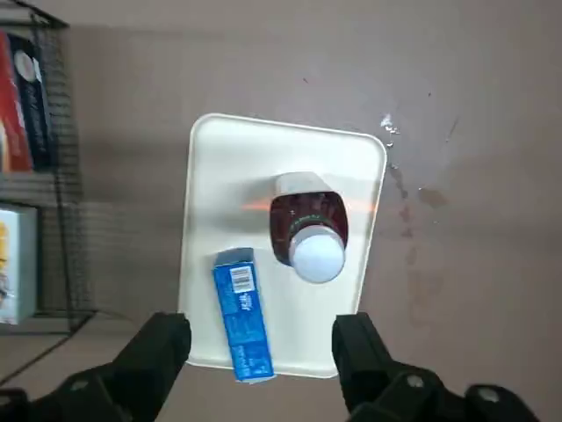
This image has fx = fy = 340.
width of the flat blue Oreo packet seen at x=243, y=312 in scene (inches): 2.1
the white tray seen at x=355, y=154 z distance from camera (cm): 46.6
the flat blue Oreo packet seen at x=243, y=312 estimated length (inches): 7.3
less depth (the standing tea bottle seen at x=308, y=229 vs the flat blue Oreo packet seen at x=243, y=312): standing tea bottle
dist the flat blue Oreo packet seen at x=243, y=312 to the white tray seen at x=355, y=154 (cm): 26.1
